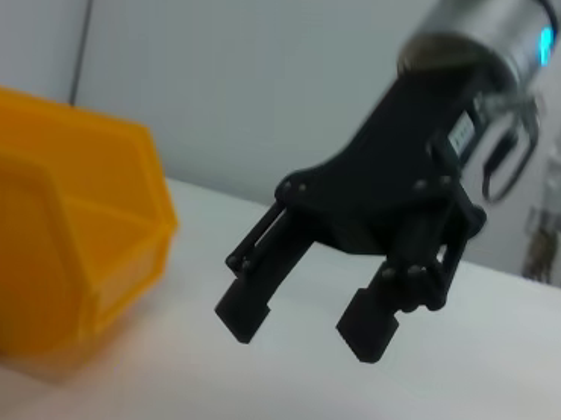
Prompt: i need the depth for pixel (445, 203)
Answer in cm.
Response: roughly 38.4 cm

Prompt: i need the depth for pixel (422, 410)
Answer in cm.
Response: roughly 57.2 cm

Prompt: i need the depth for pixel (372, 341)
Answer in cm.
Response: roughly 39.2 cm

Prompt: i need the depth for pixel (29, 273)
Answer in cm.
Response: roughly 48.8 cm

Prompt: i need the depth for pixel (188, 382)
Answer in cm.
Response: roughly 53.6 cm

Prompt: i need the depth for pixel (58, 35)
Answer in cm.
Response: roughly 89.2 cm

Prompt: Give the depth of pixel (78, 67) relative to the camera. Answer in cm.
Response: roughly 96.5 cm

